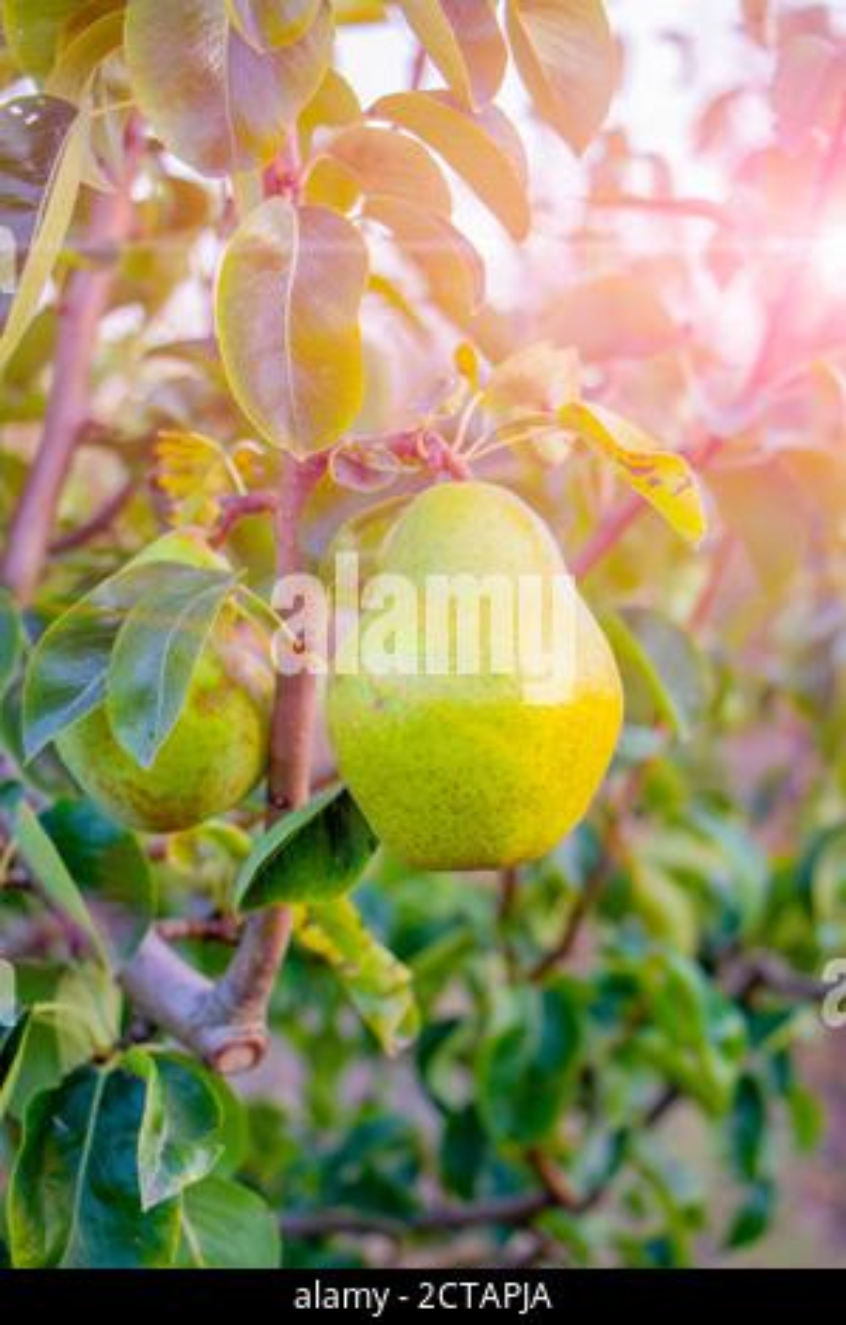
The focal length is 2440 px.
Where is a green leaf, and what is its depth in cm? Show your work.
Pixel: (294, 322)
Edge pixels: (289, 204), (300, 452)
Size in pixels = sqrt((300 - 289)**2 + (452 - 204)**2) = 248 px
Real size ~ 6.0 cm
Distance = focal length * real size / size in pixels = 2440 * 6.0 / 248 = 59.0 cm
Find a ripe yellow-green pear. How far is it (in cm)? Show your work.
Pixel: (486, 717)
Edge pixels: (472, 866), (480, 483)
Size in pixels = sqrt((480 - 472)**2 + (866 - 483)**2) = 383 px
Real size ~ 9.3 cm
Distance = focal length * real size / size in pixels = 2440 * 9.3 / 383 = 59.2 cm
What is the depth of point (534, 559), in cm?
61.1
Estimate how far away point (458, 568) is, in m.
0.59
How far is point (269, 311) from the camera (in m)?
0.59
